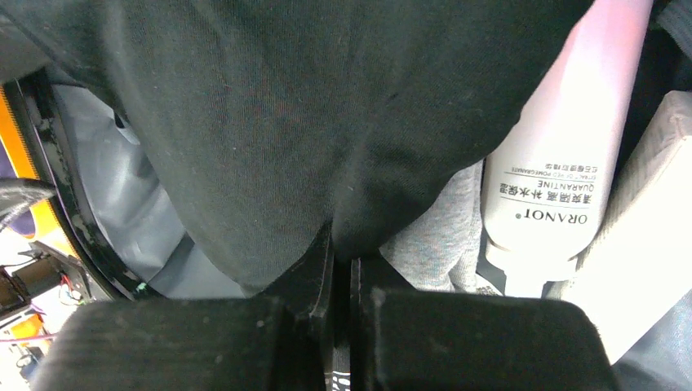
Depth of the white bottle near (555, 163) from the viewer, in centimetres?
around 12.1 centimetres
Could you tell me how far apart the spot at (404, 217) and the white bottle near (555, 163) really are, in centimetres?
around 5.7 centimetres
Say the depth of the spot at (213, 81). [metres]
around 0.146 metres
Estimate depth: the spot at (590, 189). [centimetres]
around 12.1 centimetres
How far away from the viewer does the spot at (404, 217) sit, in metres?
around 0.116 metres
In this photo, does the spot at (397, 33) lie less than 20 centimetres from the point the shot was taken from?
yes
